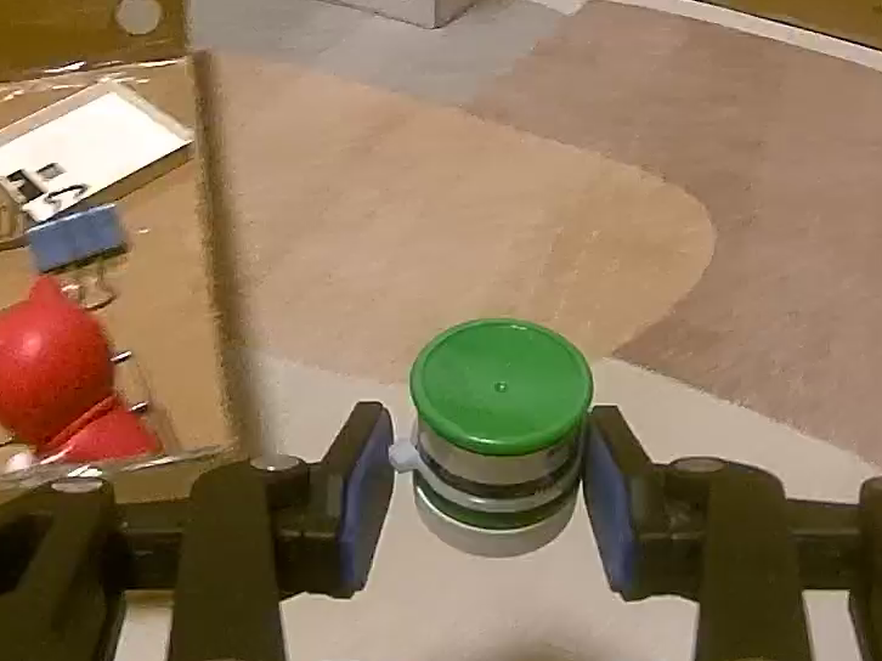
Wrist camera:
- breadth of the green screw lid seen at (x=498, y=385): 2.9 centimetres
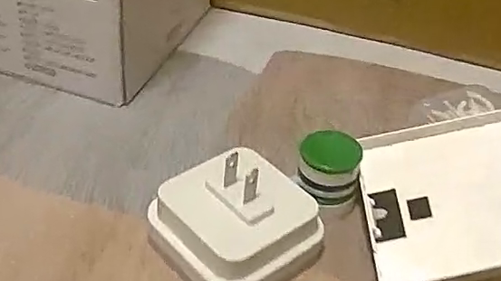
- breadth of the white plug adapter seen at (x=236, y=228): 6.2 centimetres
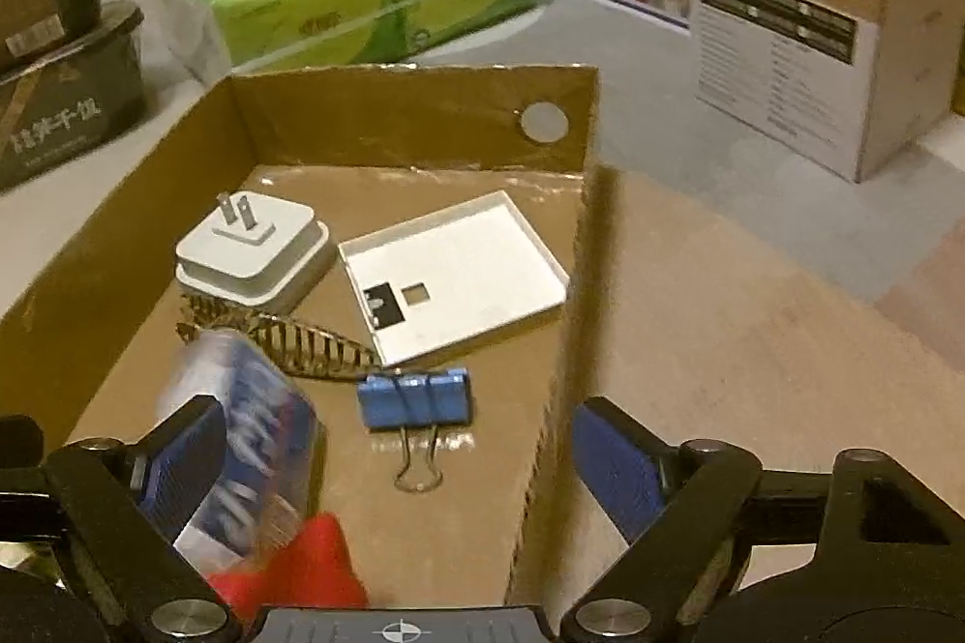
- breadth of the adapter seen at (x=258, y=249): 6.9 centimetres
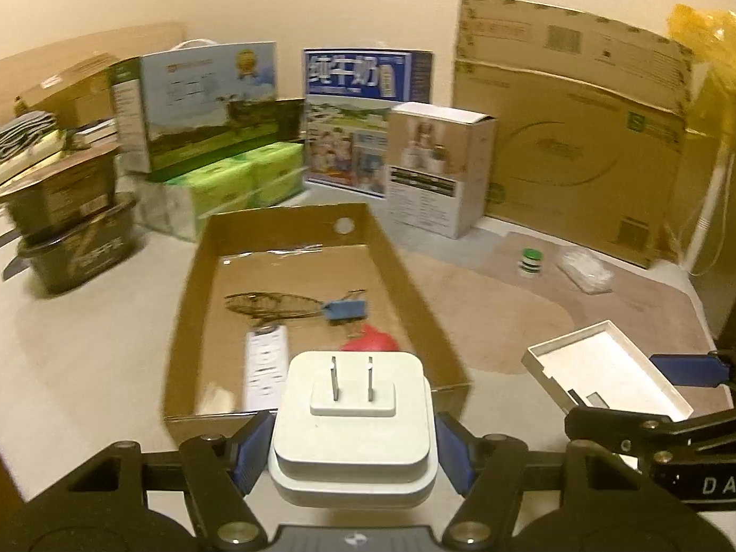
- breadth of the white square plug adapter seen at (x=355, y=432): 5.3 centimetres
